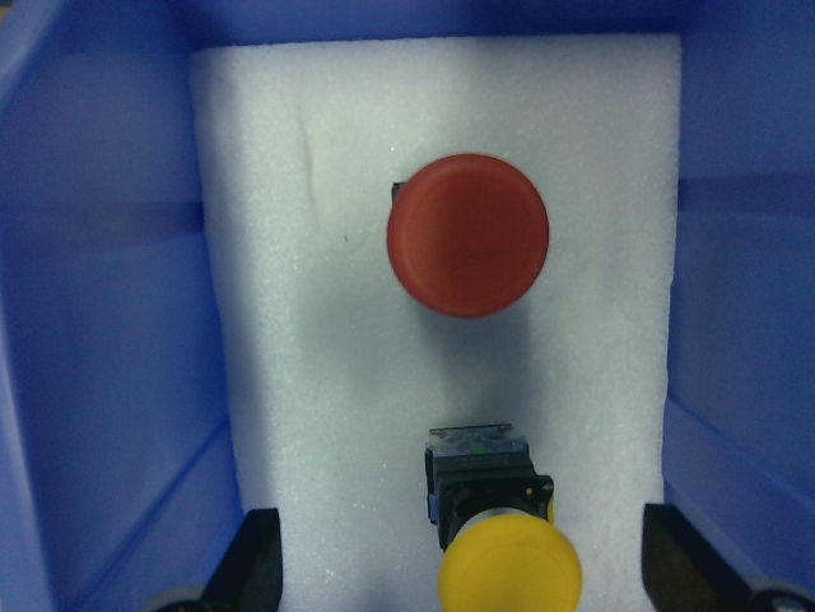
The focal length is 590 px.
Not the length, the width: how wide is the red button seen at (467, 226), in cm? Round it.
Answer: 4 cm
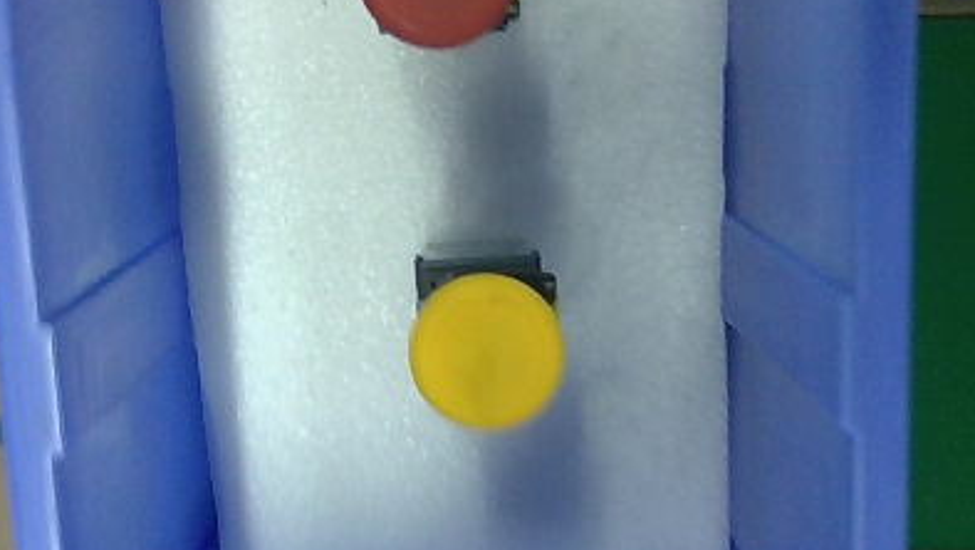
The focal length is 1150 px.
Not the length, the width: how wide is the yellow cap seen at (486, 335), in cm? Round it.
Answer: 4 cm
